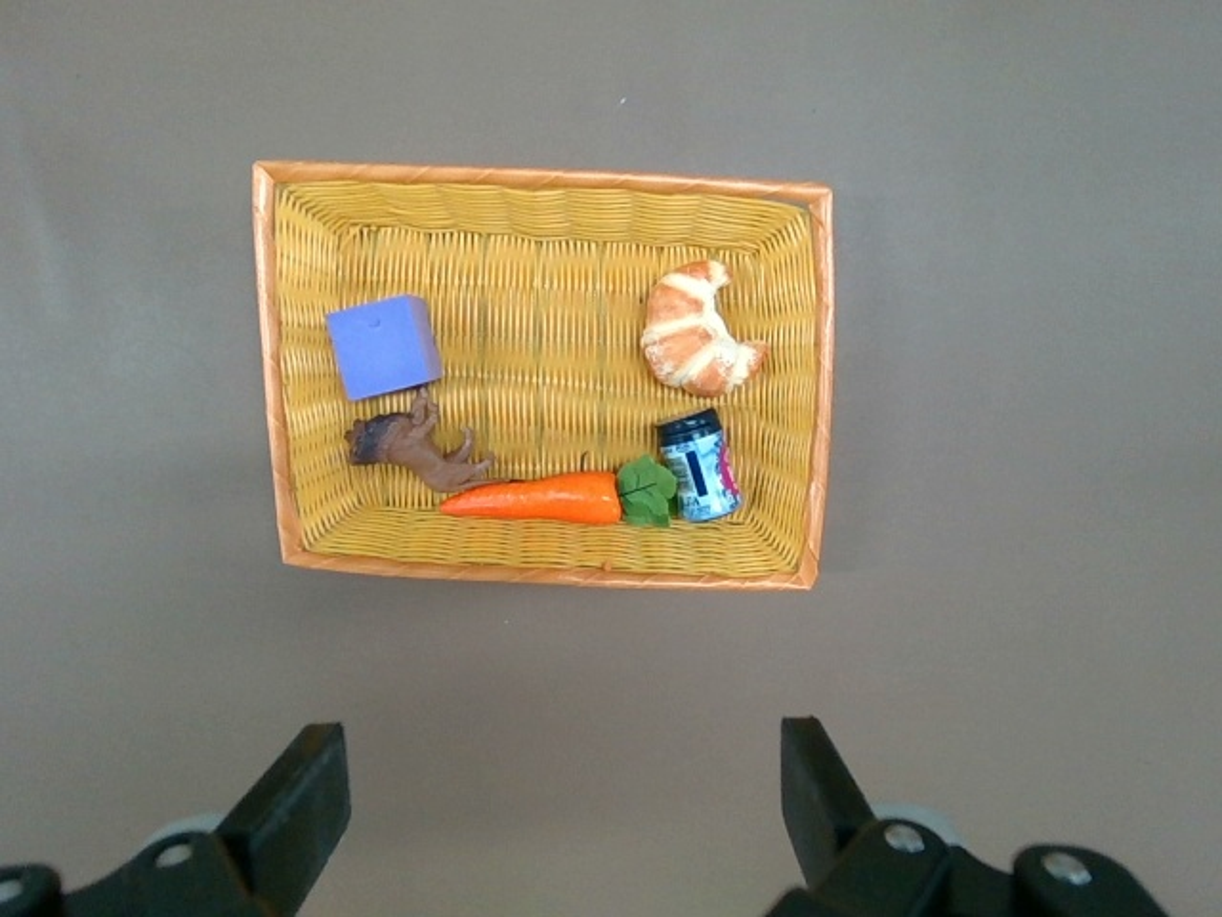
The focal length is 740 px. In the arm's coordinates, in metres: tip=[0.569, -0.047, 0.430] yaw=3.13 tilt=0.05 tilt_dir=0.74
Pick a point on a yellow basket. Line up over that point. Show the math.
Yellow basket: pixel (545, 178)
Spot straight below the gripper: (614, 457)
Gap right in the image ~ -0.041 m
Gap up in the image ~ 0.198 m
Image right, in the arm's axes = (cos(yaw), sin(yaw)) = (cos(3.13), sin(3.13)) = (-1.000, 0.012)
Image up, in the arm's axes = (-sin(yaw), cos(yaw)) = (-0.012, -1.000)
Move = gap right * image right + gap up * image up = -0.041 * (-1.000, 0.012) + 0.198 * (-0.012, -1.000) = (0.039, -0.198) m
Target = tip + move = (0.569, -0.047) + (0.039, -0.198) = (0.608, -0.245) m
Length of the move = sqrt(0.039**2 + (-0.198)**2) = 0.202 m
Lined up to begin with (within 0.02 m)? 0.202 >= 0.02, so no
